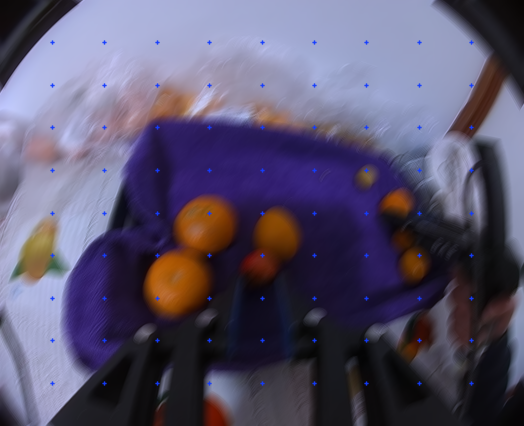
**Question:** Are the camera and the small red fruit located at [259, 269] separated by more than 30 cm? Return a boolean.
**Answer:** False

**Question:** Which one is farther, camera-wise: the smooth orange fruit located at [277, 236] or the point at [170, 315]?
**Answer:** smooth orange fruit located at [277, 236]

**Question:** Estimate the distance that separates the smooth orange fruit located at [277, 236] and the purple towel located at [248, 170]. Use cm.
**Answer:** 9.5

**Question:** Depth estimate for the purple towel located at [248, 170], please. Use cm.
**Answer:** 20.2

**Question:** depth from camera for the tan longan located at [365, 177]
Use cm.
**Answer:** 23.3

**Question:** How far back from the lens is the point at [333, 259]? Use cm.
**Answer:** 16.8

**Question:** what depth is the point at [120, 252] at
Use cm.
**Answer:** 9.8

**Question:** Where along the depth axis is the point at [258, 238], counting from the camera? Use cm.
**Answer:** 14.0

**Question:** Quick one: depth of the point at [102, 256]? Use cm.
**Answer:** 8.8

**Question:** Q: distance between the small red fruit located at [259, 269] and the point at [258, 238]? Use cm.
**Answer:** 2.7

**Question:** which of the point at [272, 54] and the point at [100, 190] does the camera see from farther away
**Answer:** point at [272, 54]

